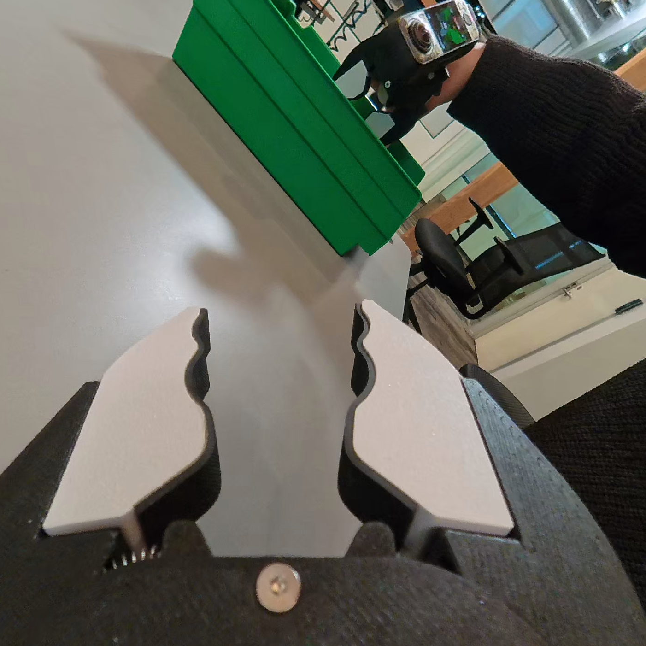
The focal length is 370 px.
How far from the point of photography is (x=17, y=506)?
5.8cm

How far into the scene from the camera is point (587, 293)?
3466 mm

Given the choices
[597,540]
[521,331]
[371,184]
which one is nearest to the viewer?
[597,540]

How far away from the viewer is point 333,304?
0.335m

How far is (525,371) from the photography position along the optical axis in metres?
2.957

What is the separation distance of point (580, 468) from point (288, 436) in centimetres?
21.2

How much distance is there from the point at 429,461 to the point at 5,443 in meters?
0.124

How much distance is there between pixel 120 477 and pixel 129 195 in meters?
0.196

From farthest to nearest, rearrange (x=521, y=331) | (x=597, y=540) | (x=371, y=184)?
(x=521, y=331) > (x=371, y=184) > (x=597, y=540)

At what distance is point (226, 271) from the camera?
242 mm

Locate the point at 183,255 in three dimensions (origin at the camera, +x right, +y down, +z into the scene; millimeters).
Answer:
(-86, -40, 217)

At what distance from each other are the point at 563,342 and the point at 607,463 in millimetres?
3085

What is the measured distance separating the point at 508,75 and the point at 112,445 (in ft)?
1.581

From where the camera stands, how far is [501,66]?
1.316 feet

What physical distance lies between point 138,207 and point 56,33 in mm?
154

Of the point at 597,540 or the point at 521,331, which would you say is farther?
the point at 521,331

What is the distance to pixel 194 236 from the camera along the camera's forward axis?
0.773 feet

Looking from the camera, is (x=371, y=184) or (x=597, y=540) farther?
(x=371, y=184)

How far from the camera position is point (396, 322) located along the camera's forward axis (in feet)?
0.379

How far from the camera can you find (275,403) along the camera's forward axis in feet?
0.685

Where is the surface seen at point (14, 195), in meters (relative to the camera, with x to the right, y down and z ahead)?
(-0.138, -0.057, 0.153)

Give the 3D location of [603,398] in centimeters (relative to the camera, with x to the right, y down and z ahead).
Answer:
(21.0, 5.9, 30.6)
